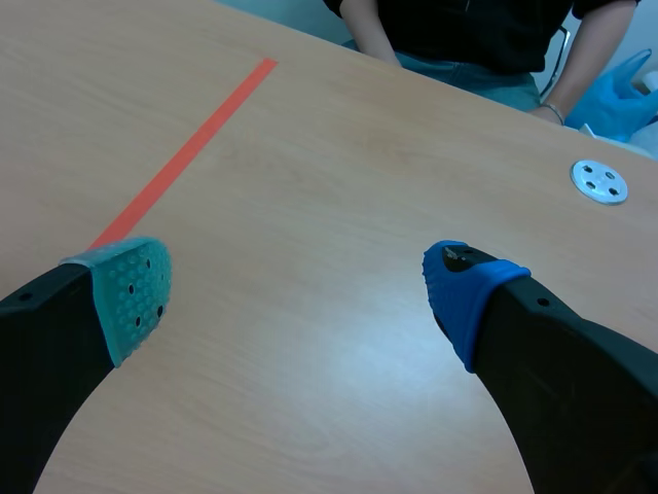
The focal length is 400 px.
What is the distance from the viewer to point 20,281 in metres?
0.334

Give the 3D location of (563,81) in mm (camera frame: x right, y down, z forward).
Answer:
(452, -323, 787)

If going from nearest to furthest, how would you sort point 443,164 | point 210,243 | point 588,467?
1. point 588,467
2. point 210,243
3. point 443,164

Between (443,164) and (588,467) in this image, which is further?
(443,164)

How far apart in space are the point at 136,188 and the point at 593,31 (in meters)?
0.867

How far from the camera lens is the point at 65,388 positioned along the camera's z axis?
94 millimetres

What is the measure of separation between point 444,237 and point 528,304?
1.173 feet

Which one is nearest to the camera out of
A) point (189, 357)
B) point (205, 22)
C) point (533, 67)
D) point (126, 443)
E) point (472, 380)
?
point (126, 443)

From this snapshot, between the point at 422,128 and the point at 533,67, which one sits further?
the point at 533,67

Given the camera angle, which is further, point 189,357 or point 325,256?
point 325,256

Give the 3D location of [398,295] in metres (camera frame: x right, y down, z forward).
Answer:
(0.060, 0.049, 0.384)

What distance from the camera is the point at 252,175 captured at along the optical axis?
0.437 m

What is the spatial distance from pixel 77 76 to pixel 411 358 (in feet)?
1.640

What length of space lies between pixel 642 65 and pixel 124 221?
1.970m

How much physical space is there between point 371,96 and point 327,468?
45.2cm

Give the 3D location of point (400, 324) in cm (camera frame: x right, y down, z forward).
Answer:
(5.9, 7.3, 36.7)

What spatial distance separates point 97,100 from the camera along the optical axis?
462mm

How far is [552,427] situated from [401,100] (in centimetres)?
53.6

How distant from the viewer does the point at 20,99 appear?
1.455 feet

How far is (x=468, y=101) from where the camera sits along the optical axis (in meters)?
0.581

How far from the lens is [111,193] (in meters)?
0.395

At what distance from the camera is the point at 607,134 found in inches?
62.99

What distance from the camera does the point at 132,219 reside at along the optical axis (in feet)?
1.254
